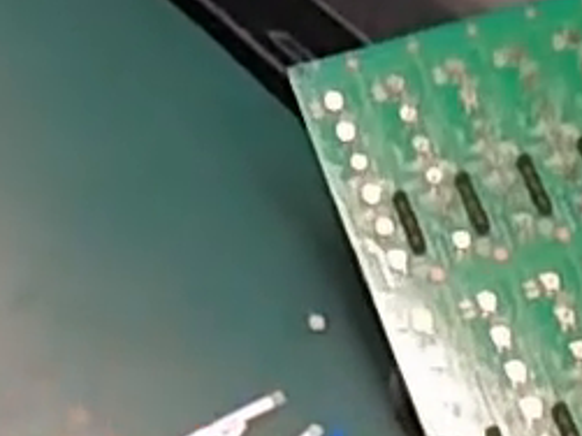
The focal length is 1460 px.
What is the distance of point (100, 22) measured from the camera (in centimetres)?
60.0

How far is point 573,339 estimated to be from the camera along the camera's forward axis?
1.472 feet

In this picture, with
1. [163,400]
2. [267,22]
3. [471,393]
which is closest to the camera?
[471,393]

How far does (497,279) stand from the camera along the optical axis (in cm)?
45.6

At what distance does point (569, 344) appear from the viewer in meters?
0.448

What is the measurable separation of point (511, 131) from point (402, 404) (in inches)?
3.89

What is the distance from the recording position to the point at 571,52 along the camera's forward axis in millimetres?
493

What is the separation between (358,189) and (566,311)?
0.077 metres

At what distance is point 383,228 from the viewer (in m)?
0.463

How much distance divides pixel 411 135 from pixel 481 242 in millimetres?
44

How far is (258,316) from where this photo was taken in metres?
0.500

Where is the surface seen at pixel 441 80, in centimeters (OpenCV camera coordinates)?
(5.1, -4.7, 49.0)

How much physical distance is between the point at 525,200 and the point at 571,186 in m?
0.017

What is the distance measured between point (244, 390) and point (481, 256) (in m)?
0.089

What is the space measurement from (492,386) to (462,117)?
0.095 meters

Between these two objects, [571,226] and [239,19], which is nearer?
[571,226]

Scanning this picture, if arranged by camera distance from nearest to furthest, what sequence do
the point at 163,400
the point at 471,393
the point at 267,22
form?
the point at 471,393, the point at 163,400, the point at 267,22

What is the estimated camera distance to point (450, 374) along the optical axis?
443mm

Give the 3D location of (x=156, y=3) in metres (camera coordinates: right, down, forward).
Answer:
(-0.055, -0.087, 0.601)

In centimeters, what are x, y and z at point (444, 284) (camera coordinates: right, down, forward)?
(4.8, 2.1, 45.4)

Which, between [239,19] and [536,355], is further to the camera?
[239,19]

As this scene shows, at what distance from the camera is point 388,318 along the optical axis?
453 mm

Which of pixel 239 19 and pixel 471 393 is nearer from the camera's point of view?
pixel 471 393
